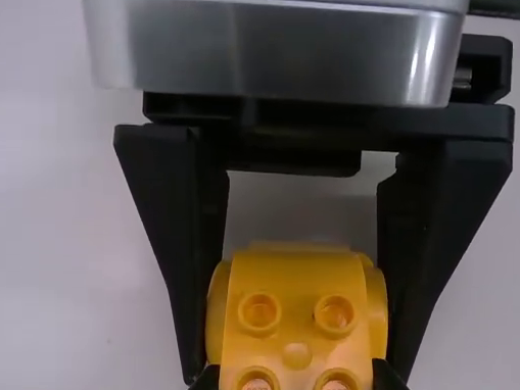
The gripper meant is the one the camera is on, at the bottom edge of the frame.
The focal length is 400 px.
> How far do you have to raise or lower the gripper, in its own frame, to point straight at the yellow block seen at (298,357)?
13 millimetres up.
